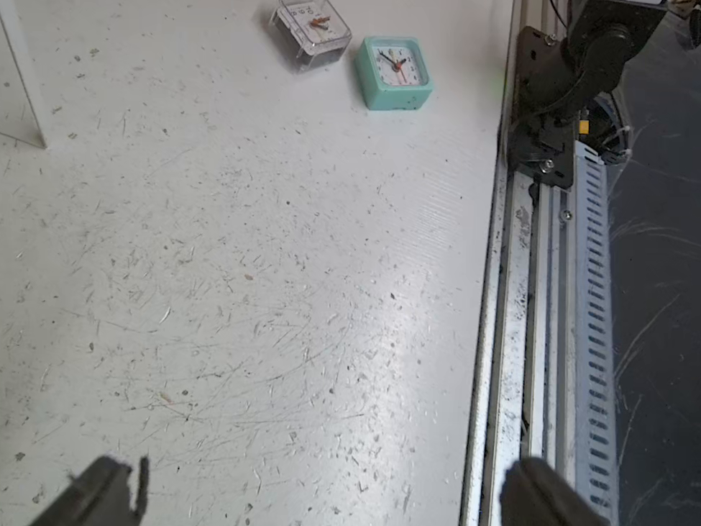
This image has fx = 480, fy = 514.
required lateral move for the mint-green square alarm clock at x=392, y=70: Right.
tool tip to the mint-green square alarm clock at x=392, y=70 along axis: 39 centimetres.
